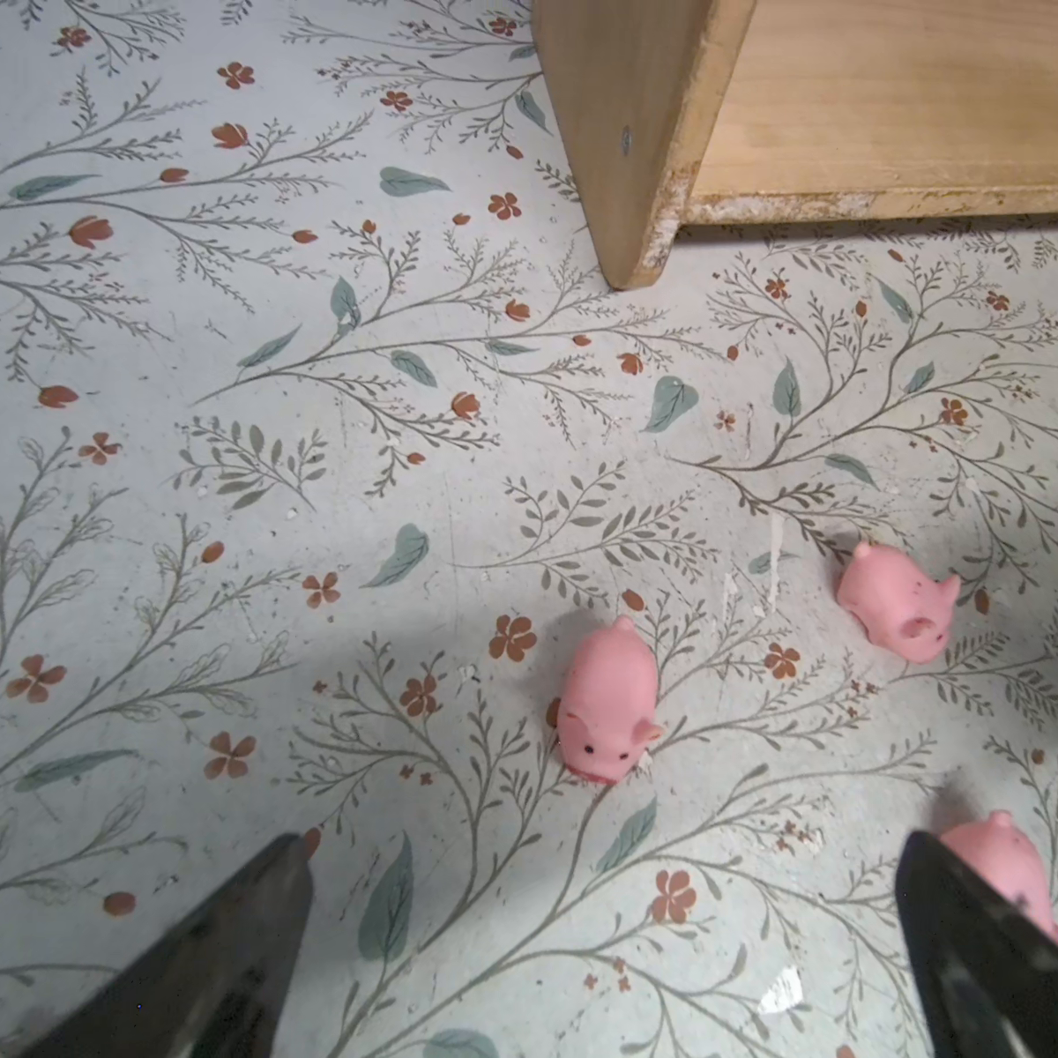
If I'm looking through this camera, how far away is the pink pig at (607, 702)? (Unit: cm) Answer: 18.8 cm
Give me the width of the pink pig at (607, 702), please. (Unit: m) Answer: 0.032 m
